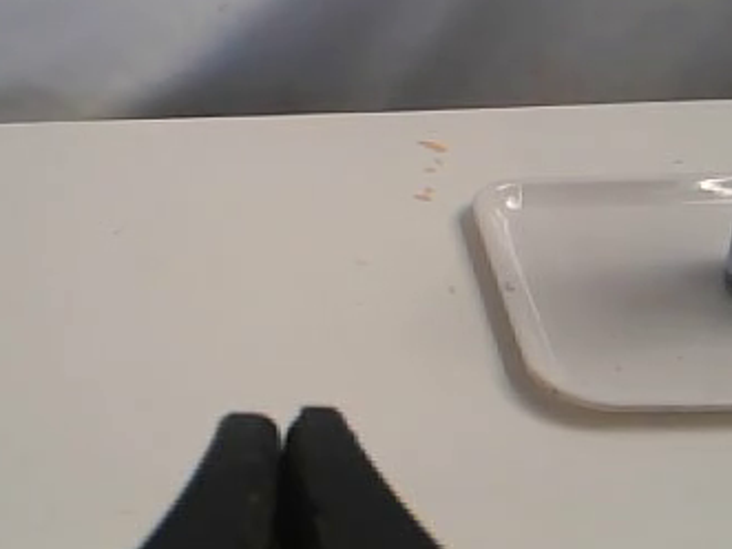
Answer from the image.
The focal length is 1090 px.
If you stretched a string from the surface at [339, 317] straight to the surface at [556, 375], how long would it be (m)?
0.100

How far is the surface at [222, 198] from me, looking through this camera (m)?
0.594

Where along the depth axis is the surface at [173, 280], counting from the camera (m)?
0.522

When you look at this picture and think about how far things are from the camera, which would you say is nearer, the surface at [339, 317] or the surface at [32, 437]?
surface at [32, 437]

What's the depth of the surface at [253, 34] in this frame (m)?
0.801

Find the distance between the surface at [239, 392] and the camera. (Unit: m)
0.448

Could you work out the distance between the surface at [253, 34] and the surface at [239, 392] (m)?
0.422

